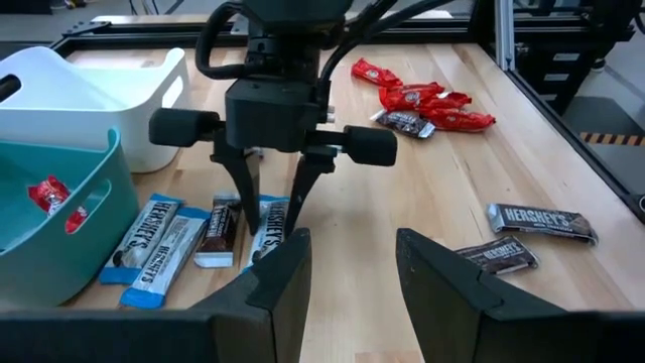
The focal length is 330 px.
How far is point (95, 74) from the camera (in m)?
0.403
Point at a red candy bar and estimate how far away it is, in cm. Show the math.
Location: (401, 97)
Edges: (380, 100), (437, 94)
Span in pixels = sqrt((437 - 380)^2 + (100 - 94)^2) = 57 px
Actual span ≈ 7.6 cm
Depth = focal length * actual span / span in pixels = 330 * 7.6 / 57 = 44.0 cm
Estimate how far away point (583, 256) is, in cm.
27.0
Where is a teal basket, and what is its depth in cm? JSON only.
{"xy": [52, 260], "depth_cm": 21.0}
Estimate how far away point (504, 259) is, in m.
0.256
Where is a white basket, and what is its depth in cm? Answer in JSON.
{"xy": [73, 100], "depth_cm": 41.8}
